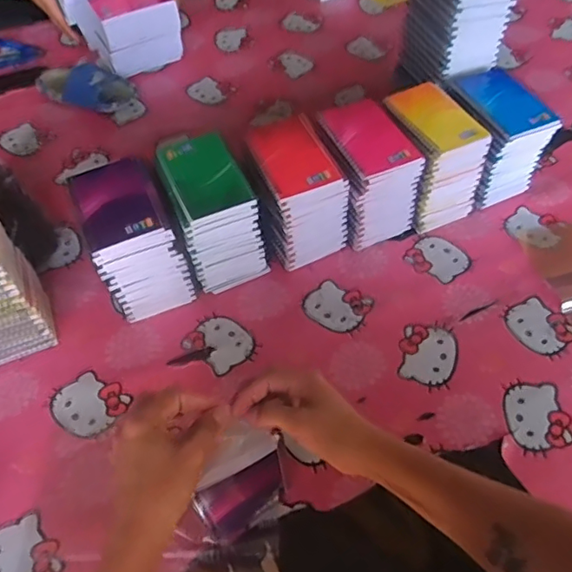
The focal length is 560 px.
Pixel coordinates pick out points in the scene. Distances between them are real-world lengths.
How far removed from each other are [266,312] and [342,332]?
0.102 meters

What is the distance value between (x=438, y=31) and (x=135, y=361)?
0.597m

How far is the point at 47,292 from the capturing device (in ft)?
2.507

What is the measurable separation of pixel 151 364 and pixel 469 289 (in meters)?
0.418

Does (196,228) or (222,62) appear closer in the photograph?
(196,228)

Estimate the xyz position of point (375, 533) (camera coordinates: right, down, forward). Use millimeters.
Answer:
(91, 250, 558)

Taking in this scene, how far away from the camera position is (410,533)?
1.840 ft

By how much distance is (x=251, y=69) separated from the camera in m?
1.054

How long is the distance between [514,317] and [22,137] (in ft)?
2.709

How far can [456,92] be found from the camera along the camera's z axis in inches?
30.27

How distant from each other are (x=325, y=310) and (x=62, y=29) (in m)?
0.806

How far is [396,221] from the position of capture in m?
0.774

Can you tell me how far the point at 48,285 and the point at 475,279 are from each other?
1.896 ft

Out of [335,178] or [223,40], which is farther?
[223,40]

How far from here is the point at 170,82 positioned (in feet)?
3.460

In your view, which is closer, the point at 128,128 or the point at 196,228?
the point at 196,228

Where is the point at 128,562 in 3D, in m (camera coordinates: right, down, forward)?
(-0.107, 0.188, 0.384)

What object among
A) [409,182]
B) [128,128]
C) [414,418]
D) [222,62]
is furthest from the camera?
[222,62]

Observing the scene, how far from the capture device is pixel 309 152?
685 millimetres

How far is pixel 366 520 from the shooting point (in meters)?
0.564

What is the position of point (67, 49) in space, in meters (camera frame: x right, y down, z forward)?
(-0.431, -0.467, 1.128)

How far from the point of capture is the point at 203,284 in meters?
0.732

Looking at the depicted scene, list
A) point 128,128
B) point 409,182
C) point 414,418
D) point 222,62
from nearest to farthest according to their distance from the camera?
point 414,418
point 409,182
point 128,128
point 222,62
